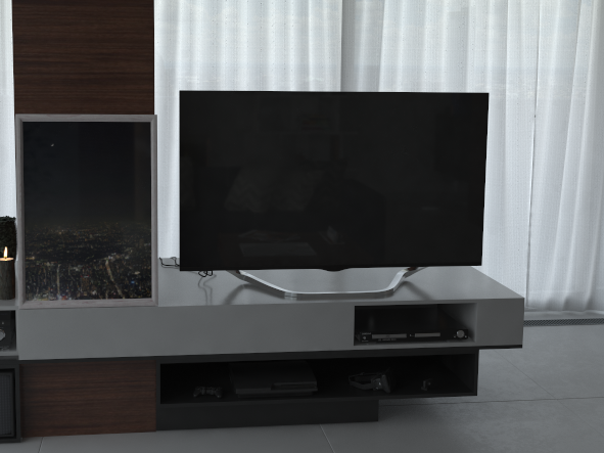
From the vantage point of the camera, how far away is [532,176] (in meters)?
5.12

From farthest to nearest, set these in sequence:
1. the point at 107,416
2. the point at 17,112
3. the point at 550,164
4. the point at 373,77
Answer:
the point at 550,164
the point at 373,77
the point at 107,416
the point at 17,112

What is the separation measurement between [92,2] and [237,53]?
65.1 inches

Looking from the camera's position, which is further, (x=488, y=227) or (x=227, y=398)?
(x=488, y=227)

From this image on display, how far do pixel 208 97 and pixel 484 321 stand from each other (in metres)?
1.37

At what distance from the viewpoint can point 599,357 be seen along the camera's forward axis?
450 cm

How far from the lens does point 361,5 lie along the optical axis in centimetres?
482

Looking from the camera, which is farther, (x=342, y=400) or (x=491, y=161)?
(x=491, y=161)

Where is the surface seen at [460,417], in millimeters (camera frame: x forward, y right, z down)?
(3680, 631, 762)

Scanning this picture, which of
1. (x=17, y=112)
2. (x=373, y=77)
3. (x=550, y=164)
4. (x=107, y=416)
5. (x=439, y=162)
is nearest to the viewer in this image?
(x=17, y=112)

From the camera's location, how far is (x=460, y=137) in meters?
3.62

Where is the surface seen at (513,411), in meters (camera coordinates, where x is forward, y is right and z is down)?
(3.76, 0.86, 0.75)

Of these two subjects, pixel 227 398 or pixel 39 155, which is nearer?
pixel 39 155

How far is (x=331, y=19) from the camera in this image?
481 cm

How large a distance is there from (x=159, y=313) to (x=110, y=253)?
286mm

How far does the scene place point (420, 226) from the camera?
3657 mm

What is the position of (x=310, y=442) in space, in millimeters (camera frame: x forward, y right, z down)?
(3399, 29, 800)

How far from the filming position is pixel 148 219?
3282 mm

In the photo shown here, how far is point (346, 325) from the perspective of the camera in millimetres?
3456

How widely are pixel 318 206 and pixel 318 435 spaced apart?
34.5 inches

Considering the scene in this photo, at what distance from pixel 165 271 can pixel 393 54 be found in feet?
6.02

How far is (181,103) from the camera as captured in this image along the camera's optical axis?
3.41 meters

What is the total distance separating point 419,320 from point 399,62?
1.79 meters
